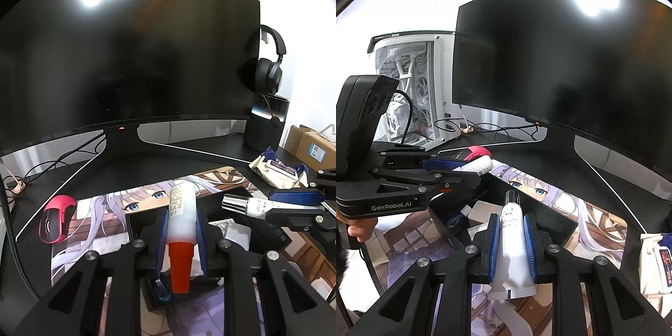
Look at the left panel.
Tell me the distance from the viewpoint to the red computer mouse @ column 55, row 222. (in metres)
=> 0.207 m
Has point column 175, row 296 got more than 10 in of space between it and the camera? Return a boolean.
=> False
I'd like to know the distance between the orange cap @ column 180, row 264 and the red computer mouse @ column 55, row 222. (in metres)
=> 0.229 m
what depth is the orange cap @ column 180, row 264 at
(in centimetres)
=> 9.7 cm
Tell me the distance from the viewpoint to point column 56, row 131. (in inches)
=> 8.5 in
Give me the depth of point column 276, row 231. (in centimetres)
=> 15.6 cm
